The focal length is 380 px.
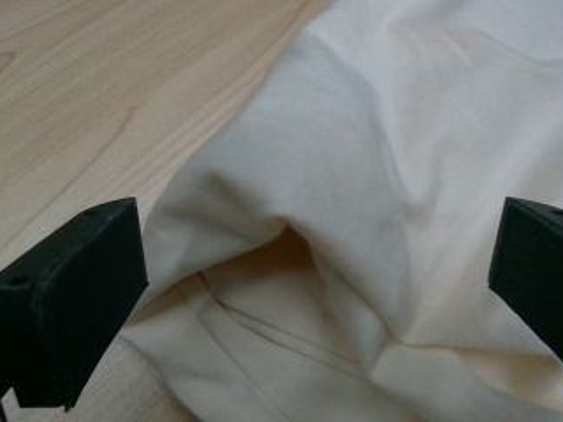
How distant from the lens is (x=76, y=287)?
66 mm

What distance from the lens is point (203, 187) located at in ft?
0.32

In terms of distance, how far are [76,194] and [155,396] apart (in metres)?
0.08

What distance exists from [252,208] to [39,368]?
0.05 meters

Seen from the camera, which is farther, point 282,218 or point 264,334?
point 264,334

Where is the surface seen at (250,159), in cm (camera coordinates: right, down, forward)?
(-0.8, -1.3, 9.7)

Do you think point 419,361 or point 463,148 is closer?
point 419,361

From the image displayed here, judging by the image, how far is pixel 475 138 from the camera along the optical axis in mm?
142

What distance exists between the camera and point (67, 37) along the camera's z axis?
0.17 m

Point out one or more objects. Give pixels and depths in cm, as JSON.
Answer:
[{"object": "cloth", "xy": [335, 176], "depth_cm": 10.1}]

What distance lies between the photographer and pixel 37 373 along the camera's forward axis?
0.06 metres

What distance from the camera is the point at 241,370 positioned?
11.7 cm

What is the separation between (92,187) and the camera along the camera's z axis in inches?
5.59

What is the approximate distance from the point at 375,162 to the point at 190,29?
0.13 meters

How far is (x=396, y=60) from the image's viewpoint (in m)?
0.16

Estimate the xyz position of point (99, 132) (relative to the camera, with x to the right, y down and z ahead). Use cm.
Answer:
(-7.3, -3.1, 15.2)

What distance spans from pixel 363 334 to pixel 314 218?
3.4cm

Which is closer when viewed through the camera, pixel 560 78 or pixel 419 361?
pixel 419 361
